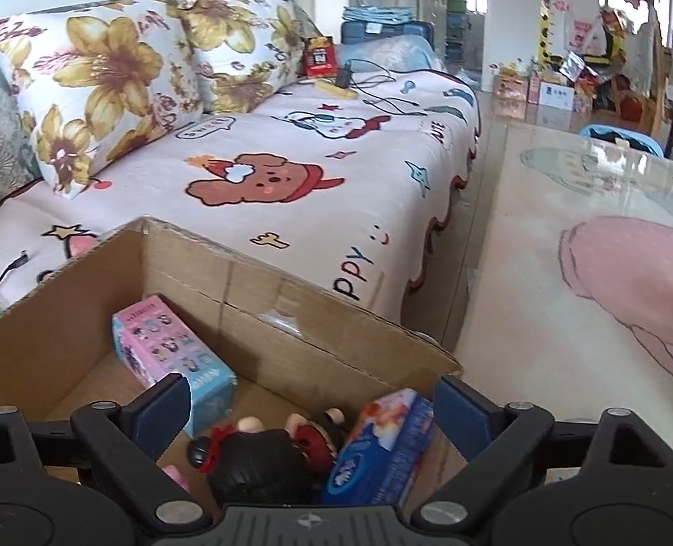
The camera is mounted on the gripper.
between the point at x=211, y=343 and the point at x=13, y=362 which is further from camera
point at x=211, y=343
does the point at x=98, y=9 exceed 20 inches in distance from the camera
Yep.
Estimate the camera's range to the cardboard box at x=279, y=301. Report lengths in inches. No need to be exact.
10
